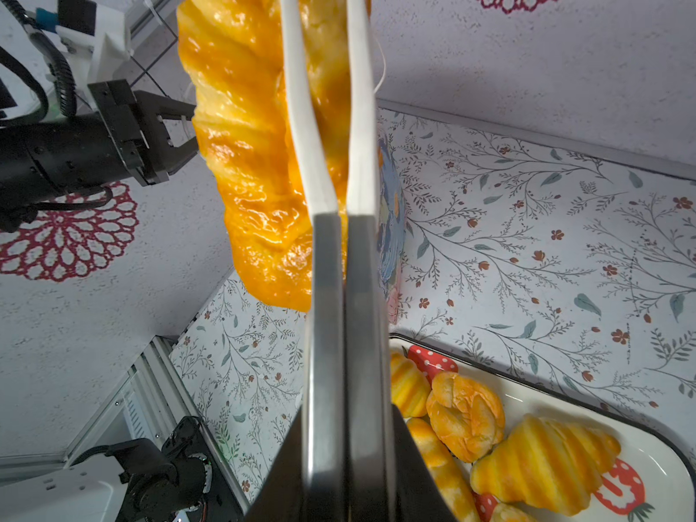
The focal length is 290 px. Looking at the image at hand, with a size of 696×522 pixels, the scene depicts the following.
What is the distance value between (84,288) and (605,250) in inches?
33.11

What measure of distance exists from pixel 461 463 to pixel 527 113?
533 mm

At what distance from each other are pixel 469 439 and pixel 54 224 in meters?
0.665

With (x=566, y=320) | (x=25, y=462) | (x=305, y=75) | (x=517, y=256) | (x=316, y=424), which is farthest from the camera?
(x=25, y=462)

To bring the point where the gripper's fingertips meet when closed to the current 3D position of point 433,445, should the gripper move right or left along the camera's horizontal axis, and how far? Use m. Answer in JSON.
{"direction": "right", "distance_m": 0.103}

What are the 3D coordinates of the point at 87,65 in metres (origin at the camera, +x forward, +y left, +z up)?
(0.249, 0.225, 0.158)

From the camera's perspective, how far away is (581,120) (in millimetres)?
463

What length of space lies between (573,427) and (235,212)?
393mm

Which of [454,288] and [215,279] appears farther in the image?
[215,279]

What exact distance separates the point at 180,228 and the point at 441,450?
595 mm

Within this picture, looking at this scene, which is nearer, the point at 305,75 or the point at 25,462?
the point at 305,75

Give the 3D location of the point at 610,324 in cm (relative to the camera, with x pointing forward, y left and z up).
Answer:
(35.9, -32.4, -7.3)

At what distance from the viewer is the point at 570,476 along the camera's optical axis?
288 millimetres

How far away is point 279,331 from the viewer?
1.790 feet

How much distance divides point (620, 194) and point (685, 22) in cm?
18.6

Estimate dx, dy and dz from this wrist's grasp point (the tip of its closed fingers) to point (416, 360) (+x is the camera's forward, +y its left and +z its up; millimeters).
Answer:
(332, -100, -87)

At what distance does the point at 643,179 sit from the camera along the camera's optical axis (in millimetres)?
408

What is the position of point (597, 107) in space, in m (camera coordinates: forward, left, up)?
(0.435, -0.379, 0.219)

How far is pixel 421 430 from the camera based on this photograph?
37.0 centimetres

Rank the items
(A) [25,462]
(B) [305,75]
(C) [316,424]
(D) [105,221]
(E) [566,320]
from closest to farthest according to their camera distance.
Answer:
(C) [316,424] < (B) [305,75] < (E) [566,320] < (D) [105,221] < (A) [25,462]

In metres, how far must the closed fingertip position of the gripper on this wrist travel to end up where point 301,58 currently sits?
0.113

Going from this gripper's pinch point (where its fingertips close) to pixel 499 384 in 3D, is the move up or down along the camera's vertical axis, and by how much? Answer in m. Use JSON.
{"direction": "down", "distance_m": 0.098}

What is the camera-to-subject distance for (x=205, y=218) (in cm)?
64.0

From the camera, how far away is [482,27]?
447mm

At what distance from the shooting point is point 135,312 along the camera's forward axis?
61.9 cm

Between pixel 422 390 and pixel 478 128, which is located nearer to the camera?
pixel 422 390

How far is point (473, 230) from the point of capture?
1.561 ft
